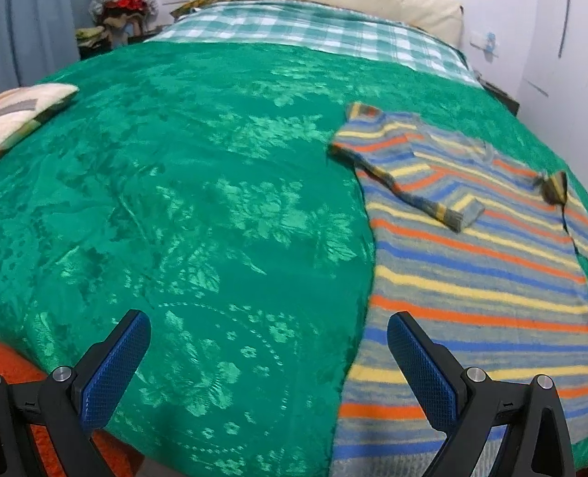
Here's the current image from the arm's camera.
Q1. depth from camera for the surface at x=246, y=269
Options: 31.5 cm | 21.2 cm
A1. 21.2 cm

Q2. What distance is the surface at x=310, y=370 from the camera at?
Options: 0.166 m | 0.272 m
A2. 0.166 m

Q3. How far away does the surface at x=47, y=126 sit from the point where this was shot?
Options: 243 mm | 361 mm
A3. 361 mm

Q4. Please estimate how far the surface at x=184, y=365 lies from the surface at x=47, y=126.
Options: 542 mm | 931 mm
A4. 542 mm

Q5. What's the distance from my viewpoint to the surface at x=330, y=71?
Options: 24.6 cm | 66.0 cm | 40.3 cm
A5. 66.0 cm

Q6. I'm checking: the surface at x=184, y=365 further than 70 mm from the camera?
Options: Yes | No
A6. Yes

